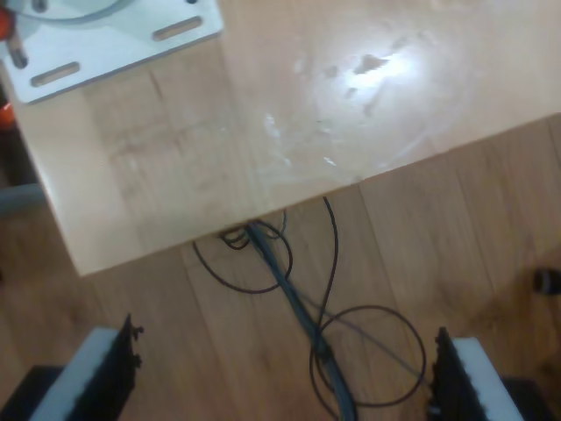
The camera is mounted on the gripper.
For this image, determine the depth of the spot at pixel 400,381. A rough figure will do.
Roughly 84 cm.
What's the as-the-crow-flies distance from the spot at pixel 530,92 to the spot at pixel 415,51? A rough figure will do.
roughly 7 cm
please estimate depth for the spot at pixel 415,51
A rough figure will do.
The depth is 32 cm.
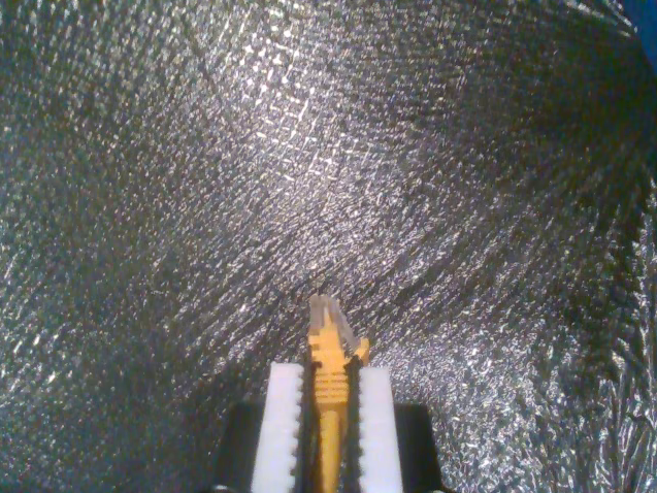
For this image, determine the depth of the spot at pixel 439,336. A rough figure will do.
Roughly 34 cm.
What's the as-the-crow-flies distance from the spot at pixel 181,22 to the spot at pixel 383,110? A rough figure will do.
roughly 13 cm
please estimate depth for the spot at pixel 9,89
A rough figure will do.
The depth is 38 cm.
